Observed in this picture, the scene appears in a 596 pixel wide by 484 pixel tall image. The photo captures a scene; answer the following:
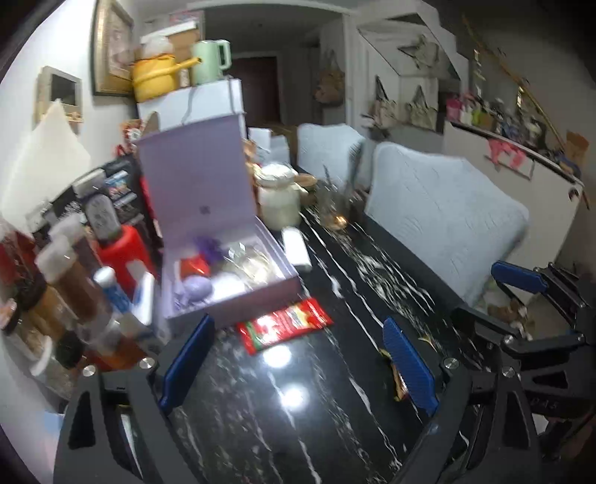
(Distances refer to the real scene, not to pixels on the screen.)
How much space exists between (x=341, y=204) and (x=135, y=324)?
0.466 m

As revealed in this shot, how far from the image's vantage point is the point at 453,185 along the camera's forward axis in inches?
16.62

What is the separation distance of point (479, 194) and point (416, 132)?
6.712 feet

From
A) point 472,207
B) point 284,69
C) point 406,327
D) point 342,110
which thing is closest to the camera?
point 406,327

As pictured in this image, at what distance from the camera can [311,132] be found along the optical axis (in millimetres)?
901

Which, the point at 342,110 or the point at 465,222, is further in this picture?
the point at 342,110

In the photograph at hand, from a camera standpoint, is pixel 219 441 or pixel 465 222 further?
pixel 465 222

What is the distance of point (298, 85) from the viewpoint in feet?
9.125

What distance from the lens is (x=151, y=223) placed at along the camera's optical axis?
1.407 ft

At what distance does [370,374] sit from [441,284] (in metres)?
0.242

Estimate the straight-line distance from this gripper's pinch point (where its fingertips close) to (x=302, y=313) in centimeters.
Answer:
22.7

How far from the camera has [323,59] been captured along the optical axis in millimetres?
1812

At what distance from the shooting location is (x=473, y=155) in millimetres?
1148

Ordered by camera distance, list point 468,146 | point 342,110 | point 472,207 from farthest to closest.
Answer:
1. point 342,110
2. point 468,146
3. point 472,207

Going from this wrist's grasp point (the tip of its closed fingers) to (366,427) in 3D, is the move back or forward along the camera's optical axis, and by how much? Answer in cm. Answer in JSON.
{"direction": "forward", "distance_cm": 7.6}

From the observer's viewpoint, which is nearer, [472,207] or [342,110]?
[472,207]

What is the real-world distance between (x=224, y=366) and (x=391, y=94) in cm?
248.9

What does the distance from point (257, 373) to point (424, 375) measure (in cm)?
26.6

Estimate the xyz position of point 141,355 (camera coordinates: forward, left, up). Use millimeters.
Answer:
(257, 230, -154)

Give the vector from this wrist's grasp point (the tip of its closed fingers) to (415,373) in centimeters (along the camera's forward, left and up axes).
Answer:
(-6.0, -4.6, -1.3)

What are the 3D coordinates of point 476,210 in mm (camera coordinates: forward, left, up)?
(365, -377, 86)

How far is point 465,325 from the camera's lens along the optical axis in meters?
0.105

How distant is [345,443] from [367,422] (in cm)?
3.9

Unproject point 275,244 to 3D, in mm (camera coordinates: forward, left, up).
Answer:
(422, 39, 14)

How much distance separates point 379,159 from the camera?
21.81 inches

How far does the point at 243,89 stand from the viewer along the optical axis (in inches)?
117.36

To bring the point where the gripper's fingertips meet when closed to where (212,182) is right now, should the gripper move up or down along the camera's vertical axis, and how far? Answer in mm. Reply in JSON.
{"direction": "up", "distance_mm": 178}
